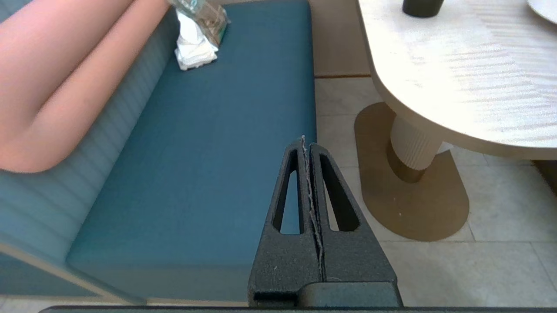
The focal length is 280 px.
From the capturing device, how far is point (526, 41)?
1.332ft

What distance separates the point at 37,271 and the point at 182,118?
1.551 ft

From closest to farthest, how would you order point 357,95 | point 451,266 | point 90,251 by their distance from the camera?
point 90,251 → point 451,266 → point 357,95

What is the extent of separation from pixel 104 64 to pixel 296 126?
18.37 inches

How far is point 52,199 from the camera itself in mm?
544

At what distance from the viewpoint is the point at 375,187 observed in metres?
1.10

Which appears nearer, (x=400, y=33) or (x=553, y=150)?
(x=553, y=150)

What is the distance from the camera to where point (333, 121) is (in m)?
1.38

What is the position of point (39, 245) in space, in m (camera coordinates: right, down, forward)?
(-0.441, 0.155, 0.522)

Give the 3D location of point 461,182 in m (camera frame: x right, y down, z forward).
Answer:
(0.709, 0.080, 1.088)

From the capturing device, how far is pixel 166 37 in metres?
0.96

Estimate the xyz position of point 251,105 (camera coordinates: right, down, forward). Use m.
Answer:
(-0.073, -0.157, 0.789)

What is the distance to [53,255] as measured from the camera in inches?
21.49

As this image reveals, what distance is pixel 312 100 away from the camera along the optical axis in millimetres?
806

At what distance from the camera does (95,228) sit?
0.58 metres

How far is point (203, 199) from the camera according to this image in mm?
605

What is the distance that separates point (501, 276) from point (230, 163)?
0.93 meters

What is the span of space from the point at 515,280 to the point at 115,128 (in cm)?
126.3

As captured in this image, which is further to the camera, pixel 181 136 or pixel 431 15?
pixel 181 136

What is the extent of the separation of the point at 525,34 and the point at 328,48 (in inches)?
45.16

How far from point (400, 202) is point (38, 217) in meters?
1.05

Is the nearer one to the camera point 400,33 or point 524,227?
point 400,33

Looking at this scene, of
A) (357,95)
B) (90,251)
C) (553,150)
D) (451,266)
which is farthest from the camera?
(357,95)
